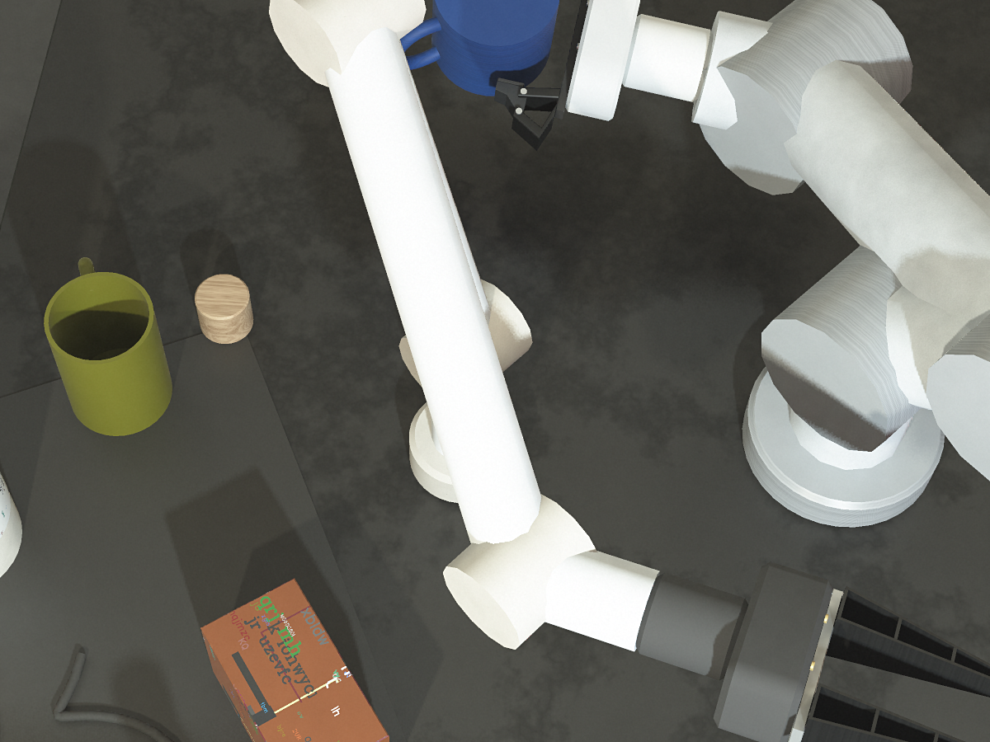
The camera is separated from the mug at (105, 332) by 1.3 m.
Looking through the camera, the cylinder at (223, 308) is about 1.3 m away.
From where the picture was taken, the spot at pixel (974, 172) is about 1.4 m away.
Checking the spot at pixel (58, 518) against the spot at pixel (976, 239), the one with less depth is the spot at pixel (976, 239).
